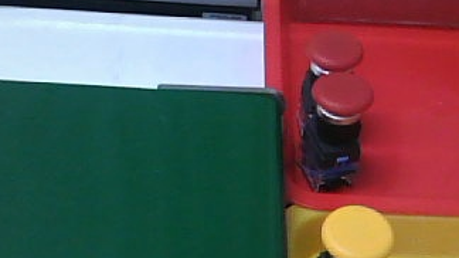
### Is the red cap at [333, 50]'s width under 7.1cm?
Yes

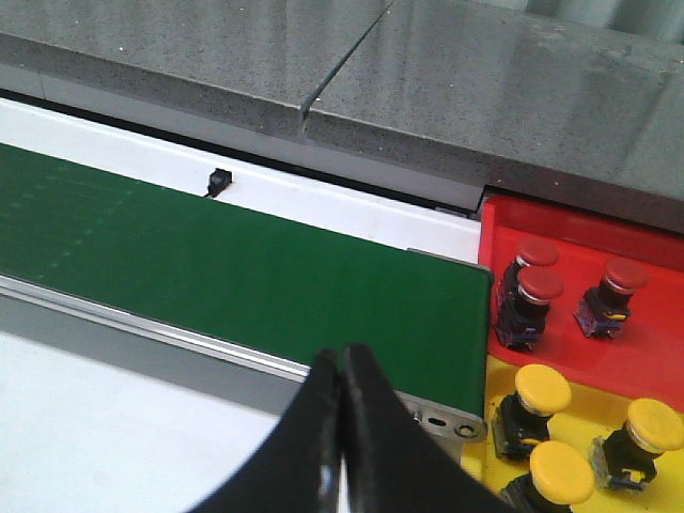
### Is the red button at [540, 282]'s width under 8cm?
Yes

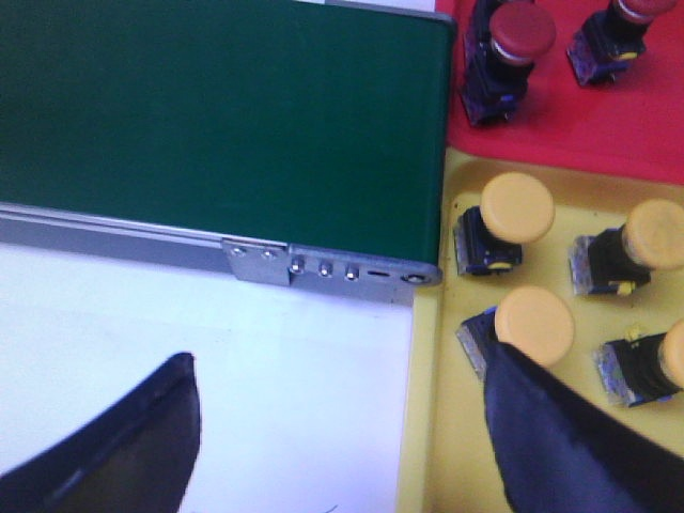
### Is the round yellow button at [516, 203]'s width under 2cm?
No

